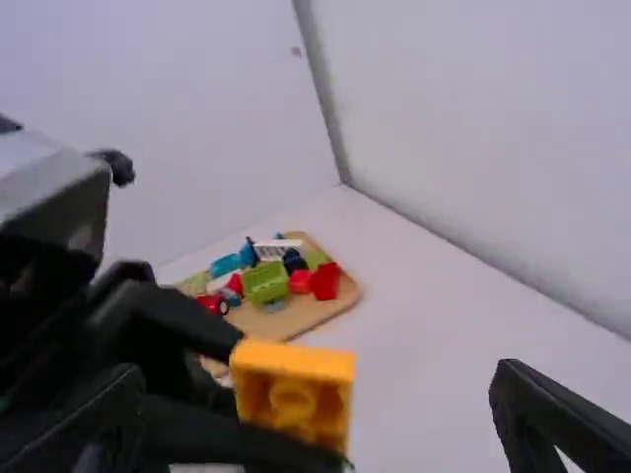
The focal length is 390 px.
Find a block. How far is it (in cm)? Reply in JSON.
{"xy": [294, 395], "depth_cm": 10.6}
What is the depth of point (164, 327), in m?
0.14
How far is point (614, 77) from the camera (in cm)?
33.0
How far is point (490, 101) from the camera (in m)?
0.46
